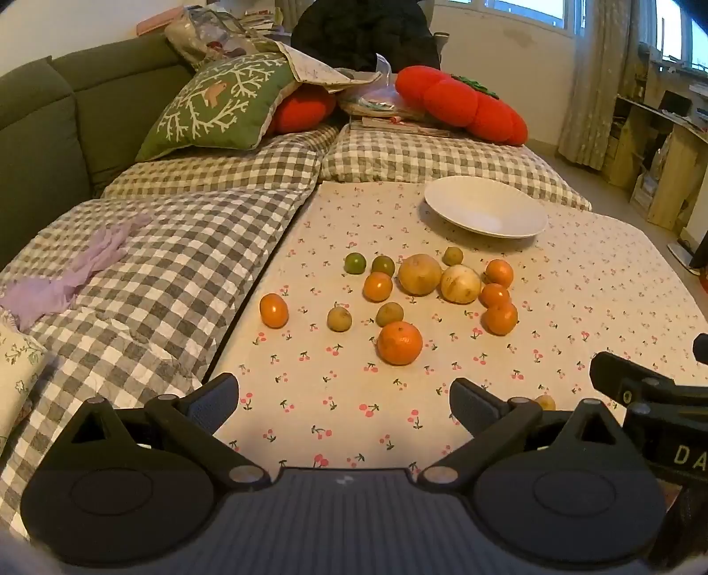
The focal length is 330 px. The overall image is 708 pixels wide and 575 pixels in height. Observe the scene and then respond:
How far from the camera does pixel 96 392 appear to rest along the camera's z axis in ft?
0.688

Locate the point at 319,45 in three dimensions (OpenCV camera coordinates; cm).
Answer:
(-9.6, -103.6, 102.7)

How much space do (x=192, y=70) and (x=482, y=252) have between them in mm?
1024

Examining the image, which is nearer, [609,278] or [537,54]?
[609,278]

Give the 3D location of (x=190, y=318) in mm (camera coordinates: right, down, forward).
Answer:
(-156, 16, 311)

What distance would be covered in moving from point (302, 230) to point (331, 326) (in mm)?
213

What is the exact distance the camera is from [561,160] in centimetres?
199.6

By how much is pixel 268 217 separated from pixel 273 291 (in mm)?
125

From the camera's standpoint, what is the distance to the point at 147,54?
25.36 inches

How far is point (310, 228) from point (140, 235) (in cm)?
25.9

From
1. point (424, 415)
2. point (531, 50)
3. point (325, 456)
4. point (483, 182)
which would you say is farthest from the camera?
point (531, 50)

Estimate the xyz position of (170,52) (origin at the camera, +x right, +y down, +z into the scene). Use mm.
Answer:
(-550, -792, 707)

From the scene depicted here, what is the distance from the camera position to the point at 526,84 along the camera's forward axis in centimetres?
177.2

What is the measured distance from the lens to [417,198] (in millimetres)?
574

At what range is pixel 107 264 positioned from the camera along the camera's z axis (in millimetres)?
329

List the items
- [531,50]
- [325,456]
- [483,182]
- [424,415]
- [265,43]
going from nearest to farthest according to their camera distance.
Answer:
[325,456] → [424,415] → [483,182] → [265,43] → [531,50]

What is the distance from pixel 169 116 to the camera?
0.592 metres

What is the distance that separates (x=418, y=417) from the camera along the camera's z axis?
0.274 m

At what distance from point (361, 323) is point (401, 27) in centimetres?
135.0

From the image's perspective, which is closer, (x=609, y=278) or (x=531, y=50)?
(x=609, y=278)

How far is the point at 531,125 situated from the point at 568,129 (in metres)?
0.316

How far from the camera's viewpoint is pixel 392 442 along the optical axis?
0.257 meters

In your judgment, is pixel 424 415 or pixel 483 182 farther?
pixel 483 182
